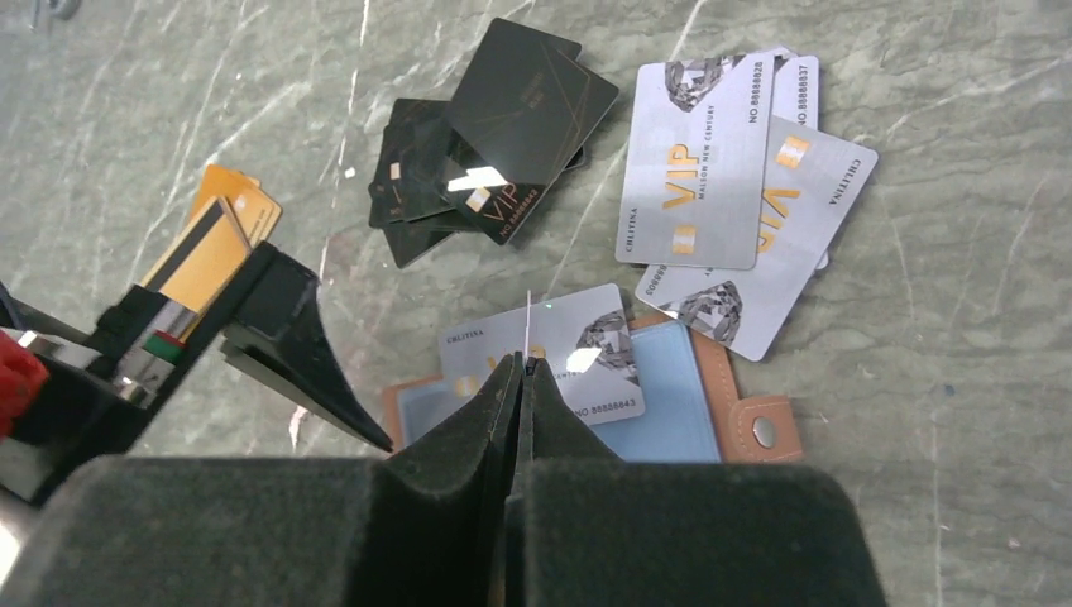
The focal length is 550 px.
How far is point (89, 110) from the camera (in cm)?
41.9
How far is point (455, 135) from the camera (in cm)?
26.6
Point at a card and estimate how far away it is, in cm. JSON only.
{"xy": [702, 104], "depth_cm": 22.0}
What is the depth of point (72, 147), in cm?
42.2
